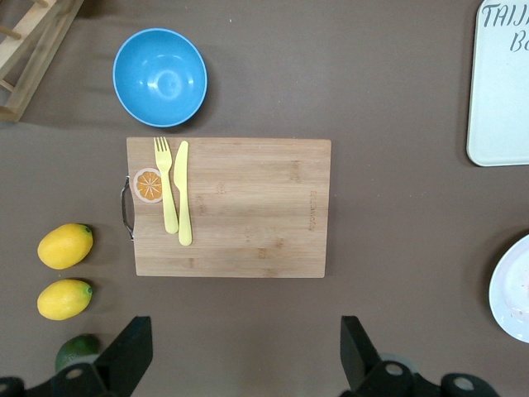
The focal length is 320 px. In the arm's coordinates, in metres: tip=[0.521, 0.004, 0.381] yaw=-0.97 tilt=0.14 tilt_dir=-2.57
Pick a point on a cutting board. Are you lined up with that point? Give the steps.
Cutting board: at (259, 190)
Spot straight below the gripper: (261, 188)
Gap right in the image ≈ -0.003 m
Gap up in the image ≈ -0.002 m
Image right, in the arm's axes = (cos(yaw), sin(yaw)) = (cos(-0.97), sin(-0.97)) = (0.565, -0.825)
Image up, in the arm's axes = (-sin(yaw), cos(yaw)) = (0.825, 0.565)
Move = gap right · image right + gap up · image up = -0.003 · (0.565, -0.825) + (-0.002) · (0.825, 0.565) = (-0.003, 0.001) m
New position = tip + move = (0.521, 0.004) + (-0.003, 0.001) = (0.518, 0.005) m
Length of the move = √((-0.003)² + 0.001²) = 0.003 m
Lined up (within 0.02 m)? 0.003 < 0.02, so yes
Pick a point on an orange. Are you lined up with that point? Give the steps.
Orange: at (147, 178)
Spot straight below the gripper: (261, 188)
Gap right in the image ≈ -0.184 m
Gap up in the image ≈ 0.023 m
Image right, in the arm's axes = (cos(yaw), sin(yaw)) = (cos(-0.97), sin(-0.97)) = (0.565, -0.825)
Image up, in the arm's axes = (-sin(yaw), cos(yaw)) = (0.825, 0.565)
Move = gap right · image right + gap up · image up = -0.184 · (0.565, -0.825) + 0.023 · (0.825, 0.565) = (-0.085, 0.165) m
New position = tip + move = (0.521, 0.004) + (-0.085, 0.165) = (0.436, 0.169) m
Length of the move = √((-0.085)² + 0.165²) = 0.186 m
Lined up (within 0.02 m)? 0.186 ≥ 0.02, so no
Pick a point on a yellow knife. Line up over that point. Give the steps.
Yellow knife: at (180, 161)
Spot straight below the gripper: (261, 188)
Gap right in the image ≈ -0.128 m
Gap up in the image ≈ 0.048 m
Image right, in the arm's axes = (cos(yaw), sin(yaw)) = (cos(-0.97), sin(-0.97)) = (0.565, -0.825)
Image up, in the arm's axes = (-sin(yaw), cos(yaw)) = (0.825, 0.565)
Move = gap right · image right + gap up · image up = -0.128 · (0.565, -0.825) + 0.048 · (0.825, 0.565) = (-0.033, 0.133) m
New position = tip + move = (0.521, 0.004) + (-0.033, 0.133) = (0.488, 0.137) m
Length of the move = √((-0.033)² + 0.133²) = 0.137 m
Lined up already (within 0.02 m)? 0.137 ≥ 0.02, so no
